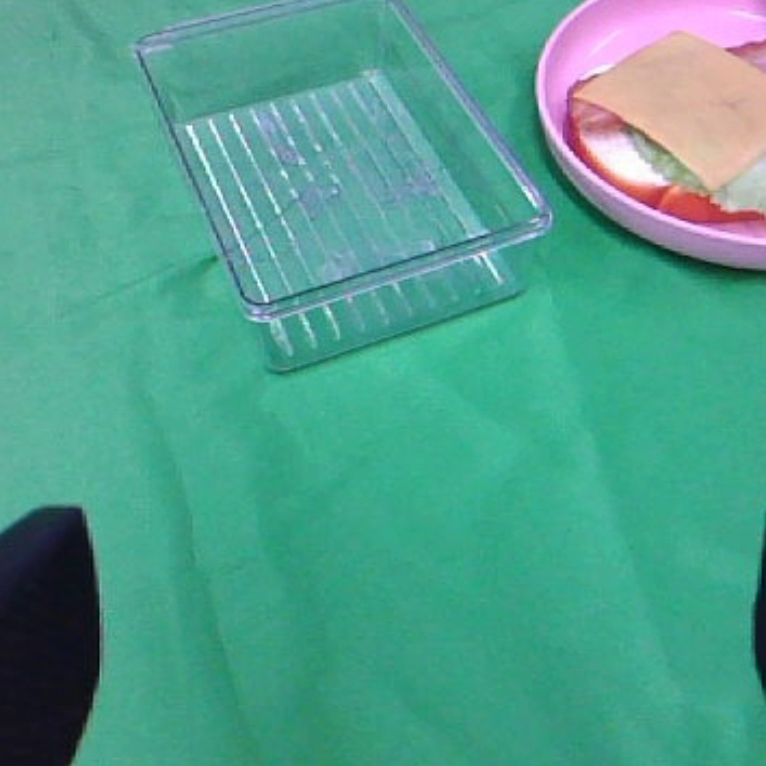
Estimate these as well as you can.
### can u tell if the thin yellow cheese slice is left or right of gripper
right

